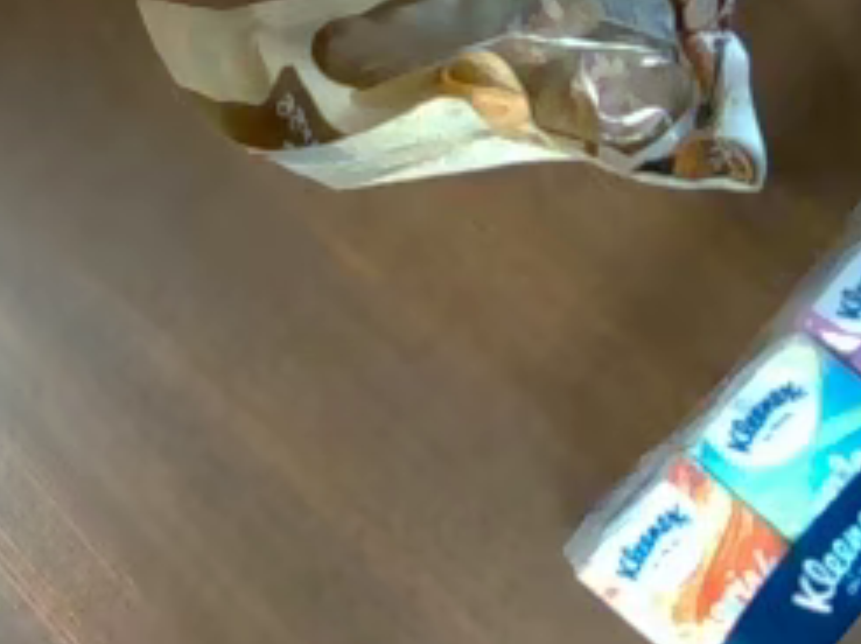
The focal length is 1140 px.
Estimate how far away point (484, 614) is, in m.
0.418
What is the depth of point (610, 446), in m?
0.418
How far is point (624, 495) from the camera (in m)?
0.379
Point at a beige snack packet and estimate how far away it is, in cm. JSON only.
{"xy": [533, 54], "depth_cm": 38.6}
